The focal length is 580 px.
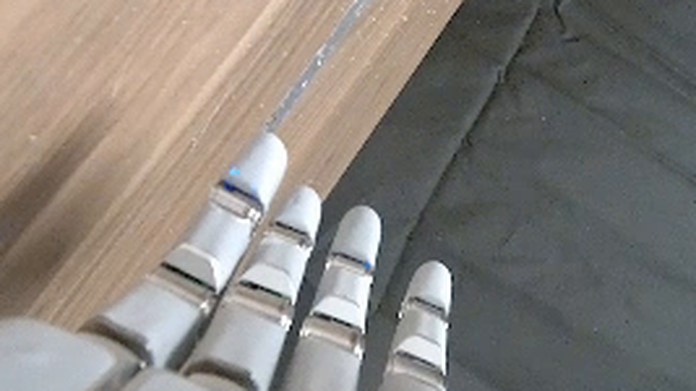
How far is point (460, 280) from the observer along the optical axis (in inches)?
23.49

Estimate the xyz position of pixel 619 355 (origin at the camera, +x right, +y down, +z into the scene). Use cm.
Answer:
(28.9, 15.8, 58.1)

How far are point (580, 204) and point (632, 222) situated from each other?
0.06m

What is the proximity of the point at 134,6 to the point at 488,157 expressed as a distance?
19.64 inches

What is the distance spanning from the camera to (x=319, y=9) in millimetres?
301

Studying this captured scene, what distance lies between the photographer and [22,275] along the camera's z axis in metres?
0.20

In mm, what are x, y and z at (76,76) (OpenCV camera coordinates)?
(-74, -29, 170)

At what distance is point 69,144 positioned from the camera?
0.18 meters

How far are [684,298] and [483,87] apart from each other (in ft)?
1.00

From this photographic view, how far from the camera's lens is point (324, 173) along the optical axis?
536 millimetres

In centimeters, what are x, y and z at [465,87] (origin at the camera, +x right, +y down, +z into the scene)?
(13.1, -10.5, 64.4)

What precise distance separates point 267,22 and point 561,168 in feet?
1.50

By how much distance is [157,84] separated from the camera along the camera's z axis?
209 mm

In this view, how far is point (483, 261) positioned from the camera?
60.1 centimetres

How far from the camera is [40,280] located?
0.685 feet

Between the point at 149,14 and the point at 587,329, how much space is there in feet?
1.78

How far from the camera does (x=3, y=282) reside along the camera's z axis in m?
0.19
